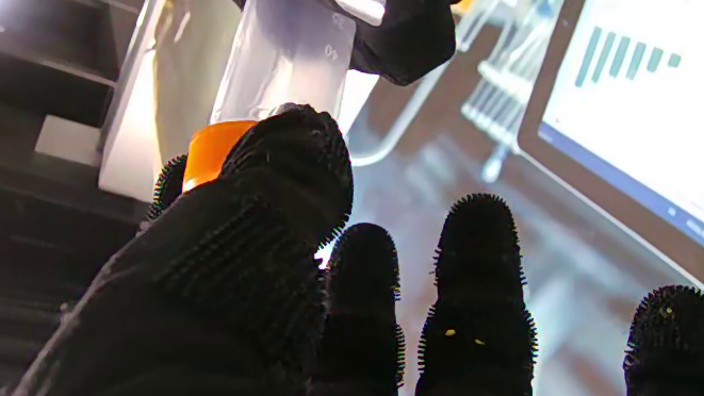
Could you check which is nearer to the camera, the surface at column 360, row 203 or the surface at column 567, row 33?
The surface at column 567, row 33.
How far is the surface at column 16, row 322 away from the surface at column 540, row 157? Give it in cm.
About 246.4 cm.
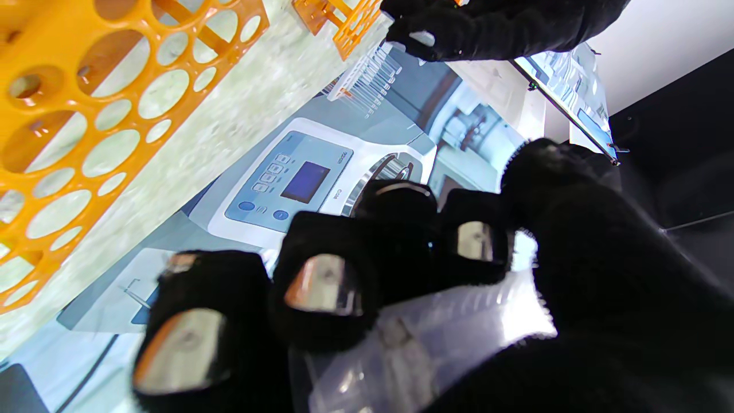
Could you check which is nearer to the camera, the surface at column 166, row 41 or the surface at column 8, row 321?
The surface at column 166, row 41.
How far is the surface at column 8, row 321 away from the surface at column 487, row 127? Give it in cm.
About 132.7 cm.
